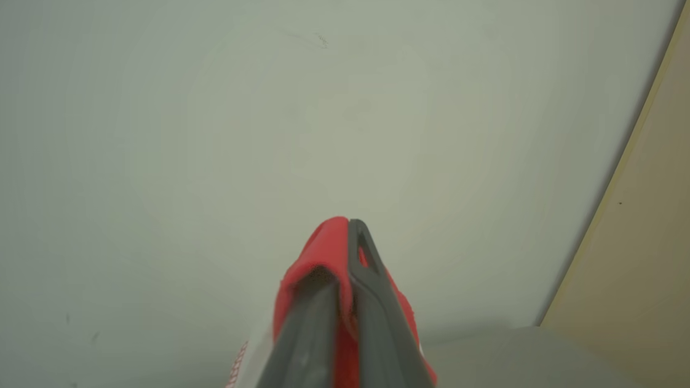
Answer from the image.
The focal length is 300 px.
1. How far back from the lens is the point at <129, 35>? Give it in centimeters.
Approximately 34cm.
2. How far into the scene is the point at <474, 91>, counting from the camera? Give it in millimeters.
The point at <474, 91> sits about 482mm away.
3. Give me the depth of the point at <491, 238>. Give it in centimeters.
Somewhere near 63cm.
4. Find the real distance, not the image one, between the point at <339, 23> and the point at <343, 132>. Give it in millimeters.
Around 135mm, point to point.
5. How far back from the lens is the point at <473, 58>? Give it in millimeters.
The camera is 460mm from the point at <473, 58>.
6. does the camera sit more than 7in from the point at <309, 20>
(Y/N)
Y
